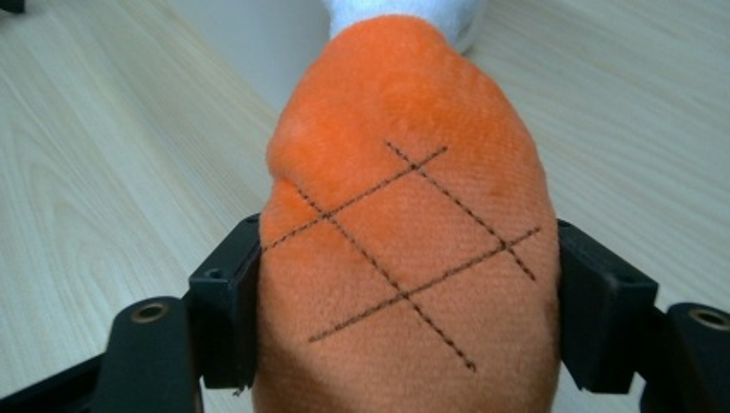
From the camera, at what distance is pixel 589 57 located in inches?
11.10

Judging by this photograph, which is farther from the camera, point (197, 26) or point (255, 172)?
point (197, 26)

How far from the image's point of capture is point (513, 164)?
0.076 metres

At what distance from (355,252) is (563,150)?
0.218 m

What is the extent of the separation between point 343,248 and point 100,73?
1.058ft

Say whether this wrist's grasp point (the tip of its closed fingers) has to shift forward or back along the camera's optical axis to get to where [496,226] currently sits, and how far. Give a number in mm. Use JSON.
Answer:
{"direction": "back", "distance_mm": 42}

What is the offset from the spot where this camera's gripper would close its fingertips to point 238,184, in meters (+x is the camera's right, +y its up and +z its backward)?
(-0.088, 0.020, -0.123)

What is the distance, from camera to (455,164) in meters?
0.073

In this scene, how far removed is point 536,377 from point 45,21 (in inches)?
17.77

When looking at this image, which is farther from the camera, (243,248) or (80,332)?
(80,332)

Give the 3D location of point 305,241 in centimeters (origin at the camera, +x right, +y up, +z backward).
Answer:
(-1.1, -0.7, -7.3)

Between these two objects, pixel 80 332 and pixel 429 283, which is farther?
pixel 80 332

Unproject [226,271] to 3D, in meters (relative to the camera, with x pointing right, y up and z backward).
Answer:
(-0.026, -0.012, -0.070)

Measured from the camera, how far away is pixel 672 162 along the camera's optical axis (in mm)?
232

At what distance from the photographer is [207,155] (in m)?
0.248

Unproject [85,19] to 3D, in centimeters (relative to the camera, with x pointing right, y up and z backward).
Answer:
(-24.7, 16.5, -32.8)

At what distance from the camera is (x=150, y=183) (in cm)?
23.8

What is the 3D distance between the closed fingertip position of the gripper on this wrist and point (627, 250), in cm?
16.5

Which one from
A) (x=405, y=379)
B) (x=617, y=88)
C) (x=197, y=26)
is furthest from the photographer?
(x=197, y=26)

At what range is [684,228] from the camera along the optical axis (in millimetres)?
210

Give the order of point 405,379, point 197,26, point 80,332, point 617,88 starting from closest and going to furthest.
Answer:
point 405,379
point 80,332
point 617,88
point 197,26

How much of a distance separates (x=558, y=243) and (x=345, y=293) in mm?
47

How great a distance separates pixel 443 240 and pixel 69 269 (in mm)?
232

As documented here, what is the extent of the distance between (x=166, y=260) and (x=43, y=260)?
72 millimetres

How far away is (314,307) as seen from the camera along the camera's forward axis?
0.224 ft

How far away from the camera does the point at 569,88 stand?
0.266 meters

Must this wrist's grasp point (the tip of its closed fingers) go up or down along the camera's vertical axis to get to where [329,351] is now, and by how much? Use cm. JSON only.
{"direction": "down", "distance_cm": 1.9}
